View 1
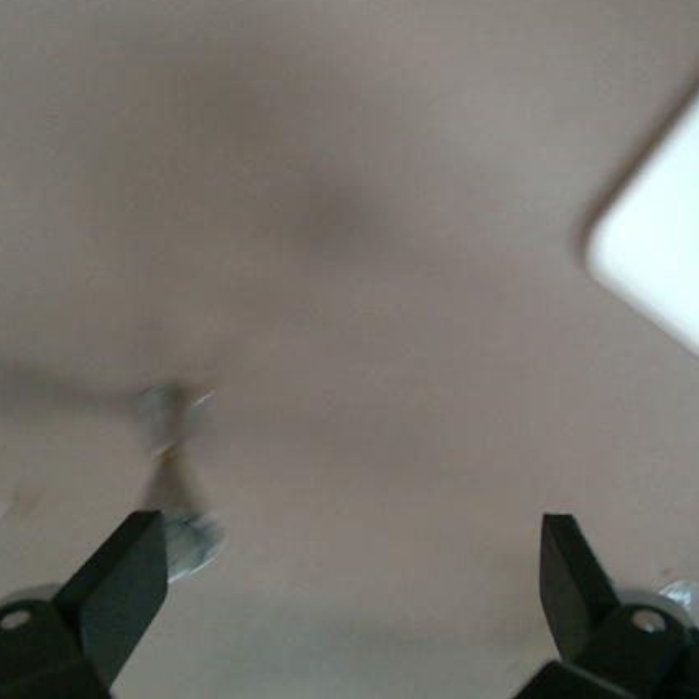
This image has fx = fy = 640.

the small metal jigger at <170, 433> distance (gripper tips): 29.7 cm
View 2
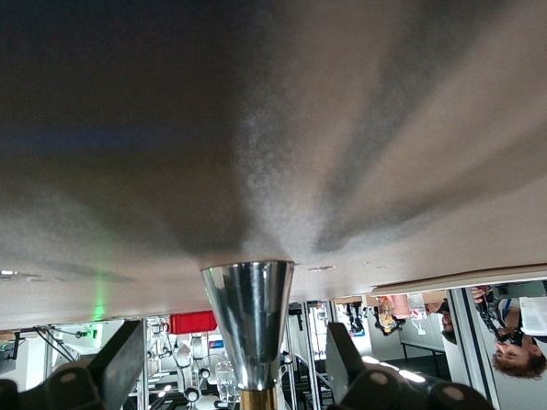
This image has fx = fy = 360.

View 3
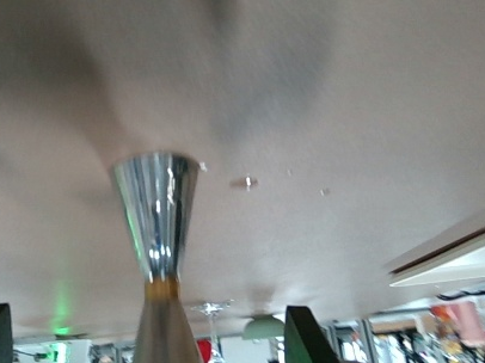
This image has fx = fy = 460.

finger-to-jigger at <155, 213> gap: 4.8 cm
